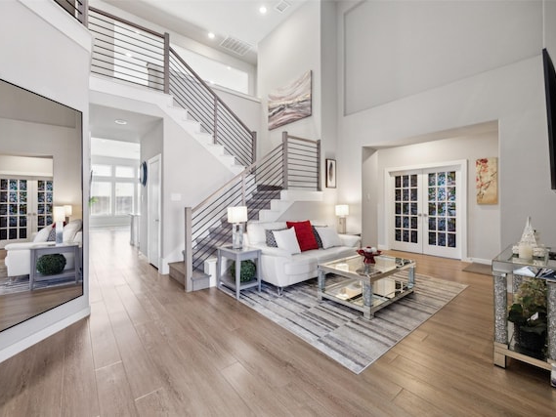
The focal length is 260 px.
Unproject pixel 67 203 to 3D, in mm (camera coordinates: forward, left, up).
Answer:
(2441, 2001, 47)

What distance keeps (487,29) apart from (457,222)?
327 cm

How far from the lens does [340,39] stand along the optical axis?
5735mm

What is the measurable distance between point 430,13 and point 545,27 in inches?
71.5

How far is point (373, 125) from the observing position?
5.11 meters

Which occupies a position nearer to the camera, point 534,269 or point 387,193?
point 534,269

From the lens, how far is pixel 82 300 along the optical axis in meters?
2.64

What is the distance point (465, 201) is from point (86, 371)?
20.3 ft

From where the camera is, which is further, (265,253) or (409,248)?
(409,248)

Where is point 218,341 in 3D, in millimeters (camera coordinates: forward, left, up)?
(2233, 512, -1136)

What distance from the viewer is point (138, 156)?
11834 millimetres

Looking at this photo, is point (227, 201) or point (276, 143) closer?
point (227, 201)

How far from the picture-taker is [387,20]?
5.01 meters

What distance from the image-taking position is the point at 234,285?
3.40 m

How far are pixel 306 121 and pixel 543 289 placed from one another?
4.74 metres

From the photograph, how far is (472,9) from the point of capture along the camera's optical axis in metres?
3.99

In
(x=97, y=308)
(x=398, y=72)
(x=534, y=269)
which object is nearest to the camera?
(x=534, y=269)

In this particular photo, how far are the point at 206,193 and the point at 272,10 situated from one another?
4.48 meters

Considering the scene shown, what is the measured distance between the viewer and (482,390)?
66.9 inches

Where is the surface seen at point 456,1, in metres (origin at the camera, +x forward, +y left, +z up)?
(4.14, -2.76, 3.20)

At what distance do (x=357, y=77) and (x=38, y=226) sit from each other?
5722mm

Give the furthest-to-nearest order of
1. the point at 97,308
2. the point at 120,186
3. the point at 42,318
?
the point at 120,186, the point at 97,308, the point at 42,318

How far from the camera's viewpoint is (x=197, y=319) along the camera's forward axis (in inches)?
104
